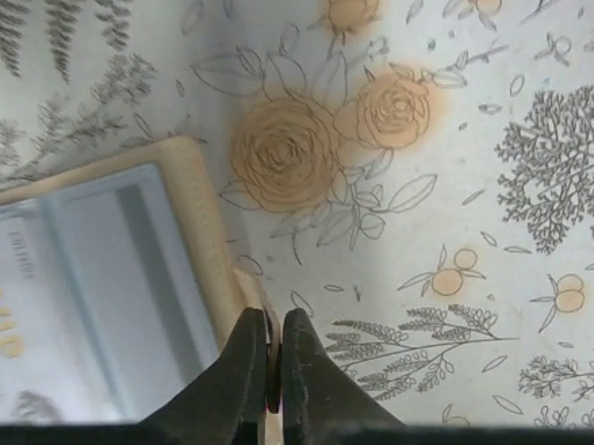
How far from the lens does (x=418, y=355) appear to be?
228 millimetres

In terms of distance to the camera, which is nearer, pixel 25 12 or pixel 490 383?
pixel 25 12

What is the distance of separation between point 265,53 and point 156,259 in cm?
8.4

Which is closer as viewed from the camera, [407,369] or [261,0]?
[261,0]

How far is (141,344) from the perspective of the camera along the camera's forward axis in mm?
217

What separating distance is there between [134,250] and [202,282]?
0.090 feet

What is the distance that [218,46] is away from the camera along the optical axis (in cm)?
20.9

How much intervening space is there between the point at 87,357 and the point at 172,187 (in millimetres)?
73

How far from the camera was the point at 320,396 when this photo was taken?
0.09 metres

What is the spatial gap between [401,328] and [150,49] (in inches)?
5.46

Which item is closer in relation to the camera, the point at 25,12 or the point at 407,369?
the point at 25,12

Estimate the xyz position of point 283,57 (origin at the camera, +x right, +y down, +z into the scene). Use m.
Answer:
(-0.005, -0.058, 0.210)

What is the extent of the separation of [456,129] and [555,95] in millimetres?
37

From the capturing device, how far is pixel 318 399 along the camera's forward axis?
3.39 inches

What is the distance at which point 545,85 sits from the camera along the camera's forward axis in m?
0.21

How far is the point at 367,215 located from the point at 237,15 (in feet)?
0.28

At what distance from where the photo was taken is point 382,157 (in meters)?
0.22

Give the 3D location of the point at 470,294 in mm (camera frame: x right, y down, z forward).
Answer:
(66, 28, 225)

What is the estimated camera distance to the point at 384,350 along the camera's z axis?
0.746ft

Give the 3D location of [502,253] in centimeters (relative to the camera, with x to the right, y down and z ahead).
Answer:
(7.7, 1.2, 22.2)

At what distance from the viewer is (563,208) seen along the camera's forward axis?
0.722ft
